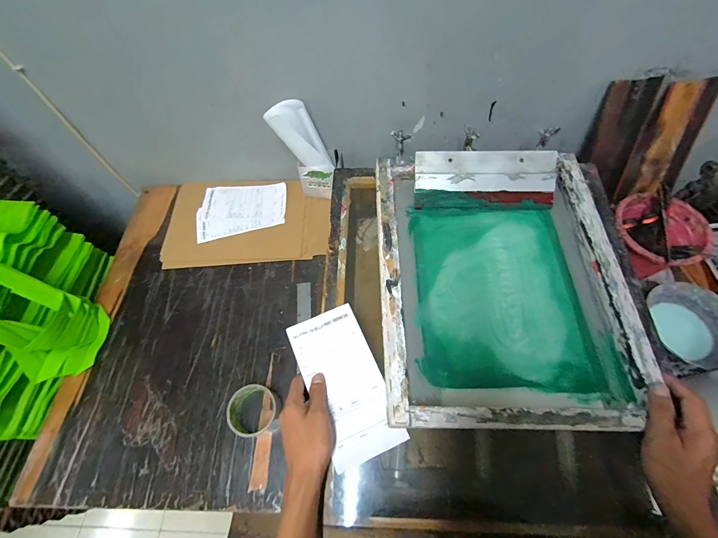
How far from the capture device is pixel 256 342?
26.31 inches

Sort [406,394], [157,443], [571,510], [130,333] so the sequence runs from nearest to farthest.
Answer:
[406,394], [571,510], [157,443], [130,333]

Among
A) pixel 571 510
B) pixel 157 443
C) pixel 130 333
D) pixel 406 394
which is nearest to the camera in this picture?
pixel 406 394

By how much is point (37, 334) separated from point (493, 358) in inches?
31.71

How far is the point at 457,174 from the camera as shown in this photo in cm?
57.5

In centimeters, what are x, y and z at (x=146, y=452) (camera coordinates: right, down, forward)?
(-38.0, 32.9, 58.5)

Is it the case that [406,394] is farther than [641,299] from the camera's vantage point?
No

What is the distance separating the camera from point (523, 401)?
440 mm

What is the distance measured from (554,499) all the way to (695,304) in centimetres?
44.1

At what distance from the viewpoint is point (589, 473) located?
18.78 inches

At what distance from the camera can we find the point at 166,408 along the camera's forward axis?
619 millimetres

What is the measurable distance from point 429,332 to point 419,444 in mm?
203

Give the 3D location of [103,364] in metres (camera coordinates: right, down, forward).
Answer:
(-0.524, 0.195, 0.671)

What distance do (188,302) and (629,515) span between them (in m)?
0.835

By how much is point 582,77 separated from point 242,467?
0.928 metres

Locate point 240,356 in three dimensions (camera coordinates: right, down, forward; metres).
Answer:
(-0.239, 0.177, 0.659)

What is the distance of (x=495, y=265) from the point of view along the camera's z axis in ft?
1.764

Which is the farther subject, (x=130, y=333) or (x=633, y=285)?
(x=130, y=333)

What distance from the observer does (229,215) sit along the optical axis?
2.670ft

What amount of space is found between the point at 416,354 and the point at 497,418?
0.426 feet

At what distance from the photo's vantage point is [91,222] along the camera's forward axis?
0.921 metres

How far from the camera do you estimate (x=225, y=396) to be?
0.624 metres

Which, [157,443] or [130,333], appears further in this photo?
[130,333]
